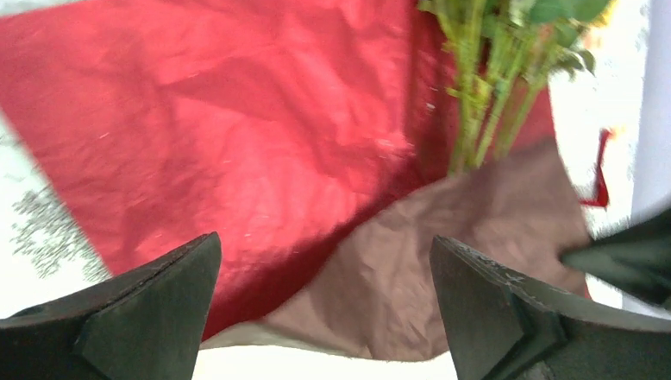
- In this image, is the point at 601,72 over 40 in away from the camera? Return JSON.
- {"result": false}
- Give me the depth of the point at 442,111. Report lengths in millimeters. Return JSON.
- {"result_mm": 379}
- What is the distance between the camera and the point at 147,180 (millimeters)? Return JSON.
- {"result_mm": 230}
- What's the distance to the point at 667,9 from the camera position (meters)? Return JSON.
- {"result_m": 0.704}
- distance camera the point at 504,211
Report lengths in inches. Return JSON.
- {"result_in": 12.2}
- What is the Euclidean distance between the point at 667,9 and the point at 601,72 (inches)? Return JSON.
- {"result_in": 10.5}
